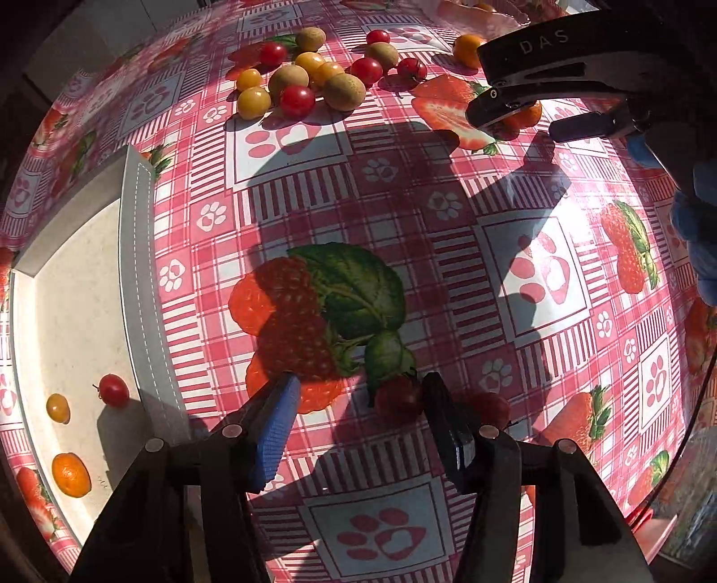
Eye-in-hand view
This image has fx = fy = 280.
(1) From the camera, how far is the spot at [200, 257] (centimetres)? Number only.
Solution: 13.3
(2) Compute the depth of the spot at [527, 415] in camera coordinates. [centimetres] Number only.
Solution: 12.5
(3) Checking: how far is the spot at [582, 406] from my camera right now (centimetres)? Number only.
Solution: 12.4
